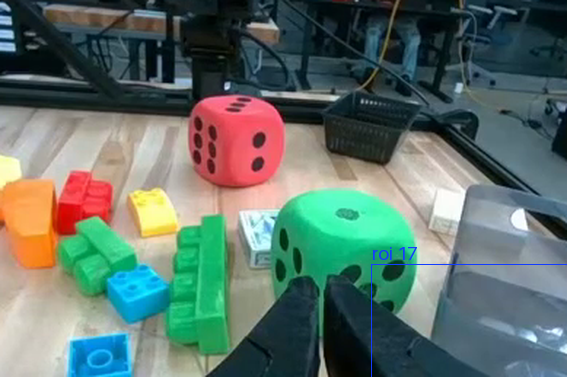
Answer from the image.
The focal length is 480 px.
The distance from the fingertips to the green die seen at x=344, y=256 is 7.4 inches.
